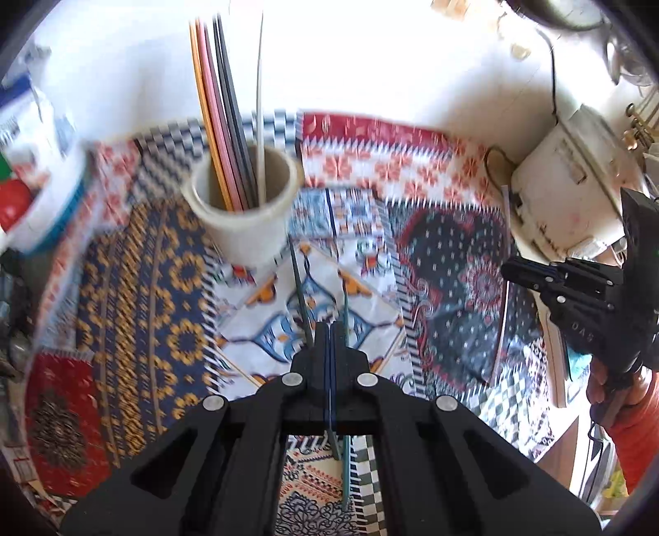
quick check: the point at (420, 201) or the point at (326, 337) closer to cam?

point at (326, 337)

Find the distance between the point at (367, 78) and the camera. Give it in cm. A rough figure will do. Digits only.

27

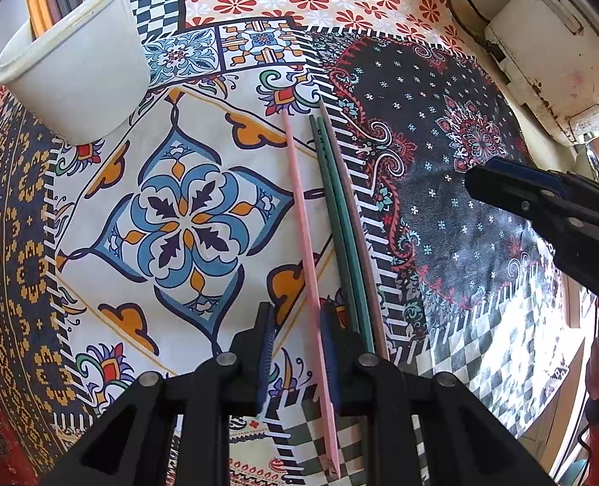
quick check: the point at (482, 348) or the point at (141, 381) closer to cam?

point at (141, 381)

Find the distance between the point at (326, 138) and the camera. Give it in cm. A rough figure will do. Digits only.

15

